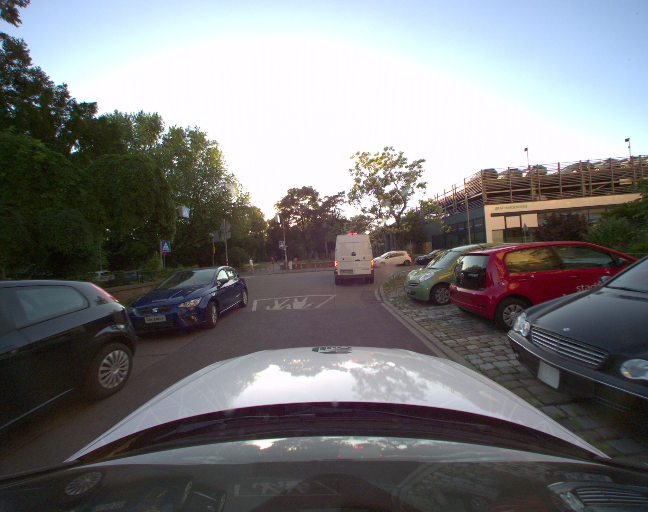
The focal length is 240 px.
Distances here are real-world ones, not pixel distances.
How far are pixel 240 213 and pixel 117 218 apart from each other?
22984 millimetres

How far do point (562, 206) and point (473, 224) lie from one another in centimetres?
860

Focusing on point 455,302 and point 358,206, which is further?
point 358,206

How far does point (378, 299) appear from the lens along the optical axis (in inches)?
343

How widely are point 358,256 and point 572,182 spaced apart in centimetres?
3236

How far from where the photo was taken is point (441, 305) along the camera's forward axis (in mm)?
6649

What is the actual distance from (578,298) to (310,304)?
6322 millimetres

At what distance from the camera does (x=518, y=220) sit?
26776 mm

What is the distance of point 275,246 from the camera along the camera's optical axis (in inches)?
2700

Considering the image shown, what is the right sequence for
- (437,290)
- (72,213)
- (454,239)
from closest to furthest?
(437,290), (72,213), (454,239)

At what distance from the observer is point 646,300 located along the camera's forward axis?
2317mm

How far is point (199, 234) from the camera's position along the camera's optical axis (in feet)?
118

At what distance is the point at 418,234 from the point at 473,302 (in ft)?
110

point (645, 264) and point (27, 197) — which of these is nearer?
point (645, 264)

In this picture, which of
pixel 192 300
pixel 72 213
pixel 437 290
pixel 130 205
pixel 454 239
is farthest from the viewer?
pixel 454 239

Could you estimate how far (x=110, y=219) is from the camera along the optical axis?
8.42 metres

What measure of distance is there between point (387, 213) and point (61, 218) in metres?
23.6

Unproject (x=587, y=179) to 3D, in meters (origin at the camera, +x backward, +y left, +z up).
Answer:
(-30.01, -31.99, 9.14)

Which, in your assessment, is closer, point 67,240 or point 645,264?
point 645,264

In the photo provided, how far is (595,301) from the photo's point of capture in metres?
2.57

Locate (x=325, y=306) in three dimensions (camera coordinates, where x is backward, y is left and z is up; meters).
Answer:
(-7.65, 0.09, -1.62)

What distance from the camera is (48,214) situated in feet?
22.3

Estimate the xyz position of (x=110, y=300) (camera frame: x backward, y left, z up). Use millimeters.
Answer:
(-3097, 2790, -578)
